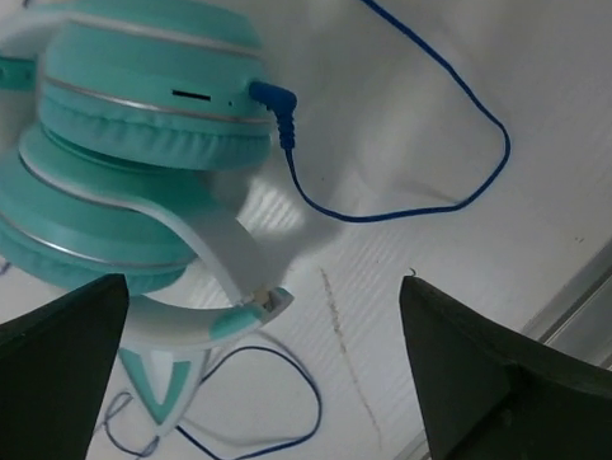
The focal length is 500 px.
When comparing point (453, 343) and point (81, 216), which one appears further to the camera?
point (81, 216)

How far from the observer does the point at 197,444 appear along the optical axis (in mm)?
289

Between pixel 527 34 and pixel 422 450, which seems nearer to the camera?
pixel 527 34

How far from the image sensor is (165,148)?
152 millimetres

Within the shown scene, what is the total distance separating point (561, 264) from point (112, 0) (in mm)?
198

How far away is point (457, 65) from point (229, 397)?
0.202m

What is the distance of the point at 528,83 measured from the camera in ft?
0.633

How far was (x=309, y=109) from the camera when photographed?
21.3cm

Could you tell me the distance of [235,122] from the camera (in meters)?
0.156

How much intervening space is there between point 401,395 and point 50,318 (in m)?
0.190

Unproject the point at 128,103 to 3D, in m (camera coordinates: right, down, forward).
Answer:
(-0.053, -0.038, 0.145)

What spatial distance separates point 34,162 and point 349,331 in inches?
6.15

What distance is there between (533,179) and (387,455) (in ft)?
0.519

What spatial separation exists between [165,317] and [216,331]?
0.081 feet

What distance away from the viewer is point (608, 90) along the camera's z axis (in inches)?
7.42

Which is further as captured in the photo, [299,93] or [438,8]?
[299,93]

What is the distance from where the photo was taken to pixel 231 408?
0.904ft

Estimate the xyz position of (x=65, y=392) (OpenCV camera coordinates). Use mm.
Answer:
(-52, 35, 105)

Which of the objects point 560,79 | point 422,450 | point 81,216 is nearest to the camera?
point 81,216

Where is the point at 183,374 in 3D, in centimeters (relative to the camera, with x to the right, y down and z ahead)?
(-4.9, 5.7, 19.6)

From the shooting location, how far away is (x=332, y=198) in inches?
8.83

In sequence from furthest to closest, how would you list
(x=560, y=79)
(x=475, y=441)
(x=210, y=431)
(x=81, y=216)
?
(x=210, y=431) > (x=560, y=79) > (x=81, y=216) > (x=475, y=441)

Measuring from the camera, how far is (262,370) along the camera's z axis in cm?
26.3
